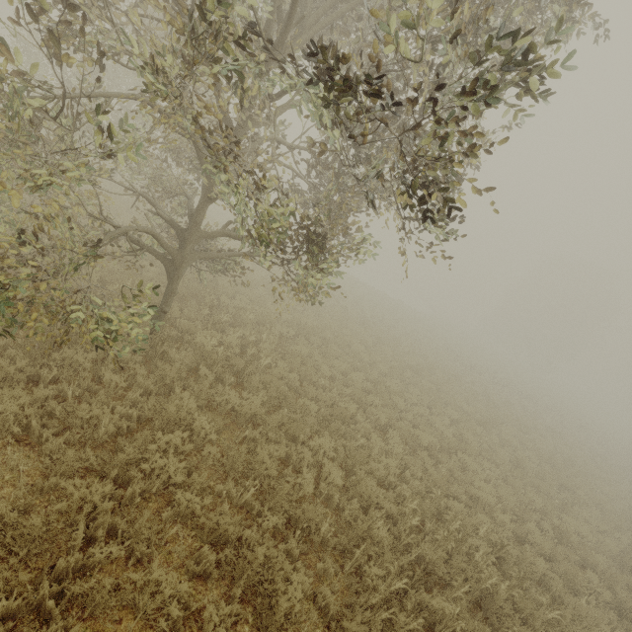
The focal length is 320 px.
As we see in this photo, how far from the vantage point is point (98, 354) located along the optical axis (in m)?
5.77

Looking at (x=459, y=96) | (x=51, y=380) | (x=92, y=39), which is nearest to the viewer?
(x=459, y=96)

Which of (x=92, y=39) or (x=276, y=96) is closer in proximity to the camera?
(x=92, y=39)

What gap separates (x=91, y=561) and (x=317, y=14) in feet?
28.2

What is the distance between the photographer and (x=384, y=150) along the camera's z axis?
414cm

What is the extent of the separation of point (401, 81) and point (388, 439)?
870 centimetres

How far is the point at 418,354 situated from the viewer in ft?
66.1

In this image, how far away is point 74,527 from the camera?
341 cm

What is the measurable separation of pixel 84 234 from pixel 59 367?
2.36 metres

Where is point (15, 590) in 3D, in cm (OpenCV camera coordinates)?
(-279, 255, 294)

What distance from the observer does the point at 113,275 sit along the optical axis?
9.22 m

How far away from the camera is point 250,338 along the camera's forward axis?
9398 millimetres

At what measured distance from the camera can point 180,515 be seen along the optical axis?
454 centimetres

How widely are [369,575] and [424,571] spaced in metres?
1.02

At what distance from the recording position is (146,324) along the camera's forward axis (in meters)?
7.39

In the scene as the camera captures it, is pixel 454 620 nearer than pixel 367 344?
Yes

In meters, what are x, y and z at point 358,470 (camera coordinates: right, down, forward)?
(0.96, 3.46, 7.07)

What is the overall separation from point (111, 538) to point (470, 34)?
6697 millimetres

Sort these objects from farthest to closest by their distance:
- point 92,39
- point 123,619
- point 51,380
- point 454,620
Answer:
1. point 51,380
2. point 454,620
3. point 92,39
4. point 123,619

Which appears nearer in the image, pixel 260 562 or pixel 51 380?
pixel 260 562

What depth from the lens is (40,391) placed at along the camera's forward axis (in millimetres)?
4539
